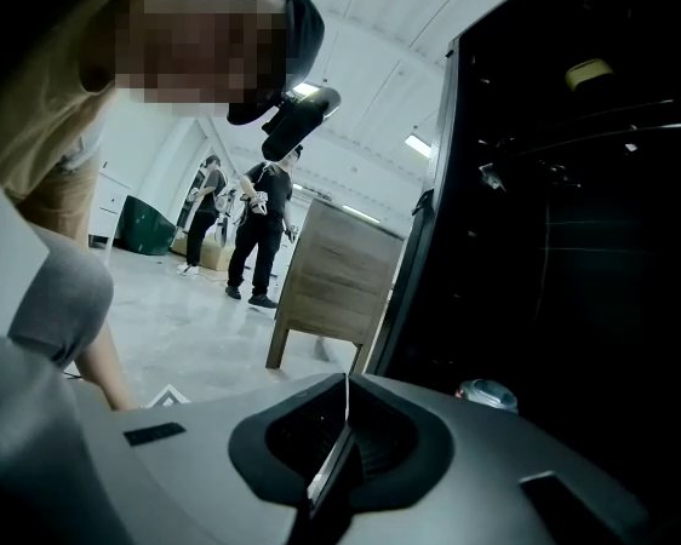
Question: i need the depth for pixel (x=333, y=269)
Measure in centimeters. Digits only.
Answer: 71.6

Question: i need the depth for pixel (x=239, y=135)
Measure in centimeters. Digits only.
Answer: 309.3

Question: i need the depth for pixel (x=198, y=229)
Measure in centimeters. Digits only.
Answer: 180.4

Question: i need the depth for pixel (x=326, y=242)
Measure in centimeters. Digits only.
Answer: 69.6

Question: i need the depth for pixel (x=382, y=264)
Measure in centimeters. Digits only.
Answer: 78.3

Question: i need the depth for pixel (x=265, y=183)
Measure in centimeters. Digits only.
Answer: 153.0

